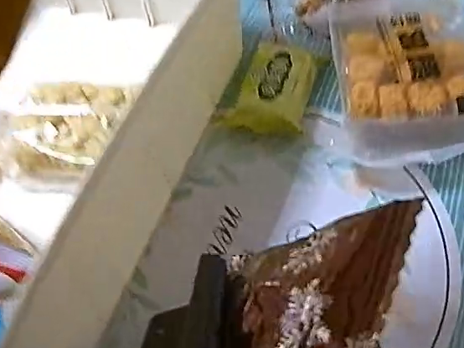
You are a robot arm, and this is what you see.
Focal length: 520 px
The brown snowflake-print packet near <304, 327> should sit in the middle of the final image. Adding canvas is not allowed, only trimming: which side, right or left?
Answer:
Left.
Working up from the photo's lower edge, would the green packet near <280, 74> be met sooner than the brown snowflake-print packet near <304, 327>?
Answer:
No.
If you pull the brown snowflake-print packet near <304, 327> toward the centre of the photo, on which side of it are you, right or left?
Answer:
Left.
If a photographer sorted just the brown snowflake-print packet near <304, 327> and the green packet near <280, 74> into near and far layers, would the green packet near <280, 74> go in the foreground or the background?
Answer:
The background.
